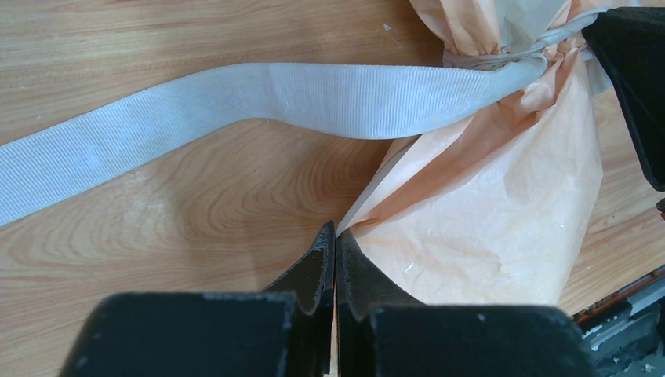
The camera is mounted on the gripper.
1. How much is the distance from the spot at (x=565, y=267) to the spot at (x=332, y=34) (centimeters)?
15.7cm
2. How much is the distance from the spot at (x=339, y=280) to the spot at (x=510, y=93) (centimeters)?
9.5cm
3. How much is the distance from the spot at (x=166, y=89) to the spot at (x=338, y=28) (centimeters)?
8.1cm
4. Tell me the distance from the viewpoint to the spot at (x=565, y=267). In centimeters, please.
16.1cm
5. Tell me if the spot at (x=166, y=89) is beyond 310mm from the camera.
no
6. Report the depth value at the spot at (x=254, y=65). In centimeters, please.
14.3cm
